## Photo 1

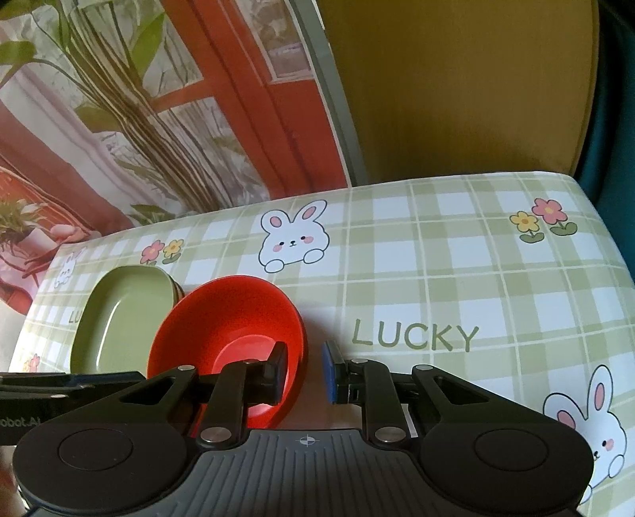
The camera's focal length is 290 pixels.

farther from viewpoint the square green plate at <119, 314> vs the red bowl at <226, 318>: the square green plate
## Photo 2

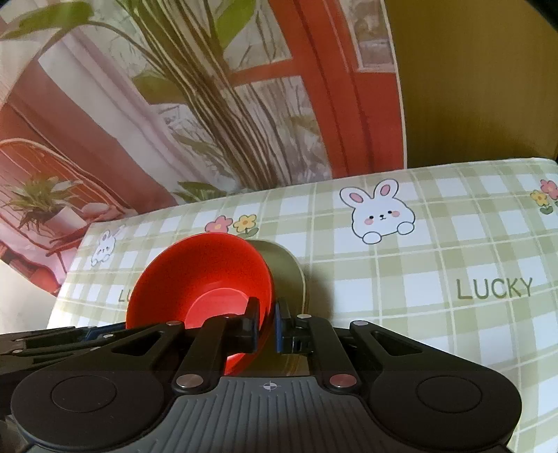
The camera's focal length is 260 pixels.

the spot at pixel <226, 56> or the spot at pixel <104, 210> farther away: the spot at pixel <104, 210>
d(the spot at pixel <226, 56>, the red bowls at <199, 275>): 22.5 centimeters
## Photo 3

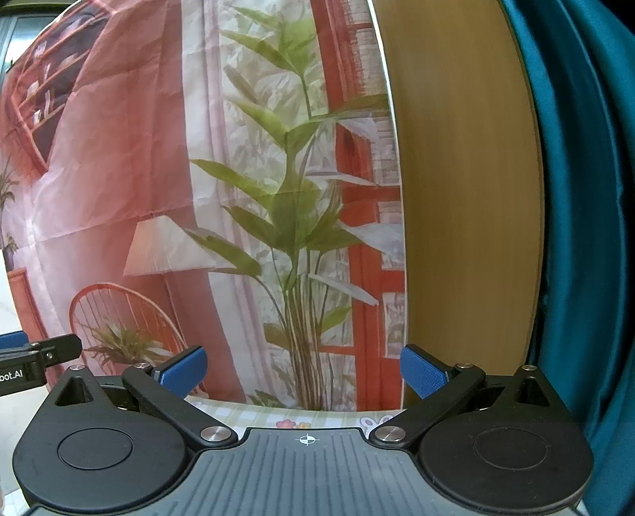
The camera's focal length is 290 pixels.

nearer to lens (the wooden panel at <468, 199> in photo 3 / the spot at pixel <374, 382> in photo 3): the wooden panel at <468, 199> in photo 3
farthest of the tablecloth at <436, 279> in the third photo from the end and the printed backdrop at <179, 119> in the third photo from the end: the printed backdrop
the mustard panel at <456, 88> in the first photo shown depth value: 22.4 centimeters
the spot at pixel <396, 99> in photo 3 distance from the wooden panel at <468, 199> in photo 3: 23.9 centimeters
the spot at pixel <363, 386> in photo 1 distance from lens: 8.5 centimeters
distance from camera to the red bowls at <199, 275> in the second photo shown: 19.7 centimeters
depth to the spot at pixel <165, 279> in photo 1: 24.7 centimeters
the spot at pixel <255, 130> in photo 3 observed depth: 48.7 centimeters
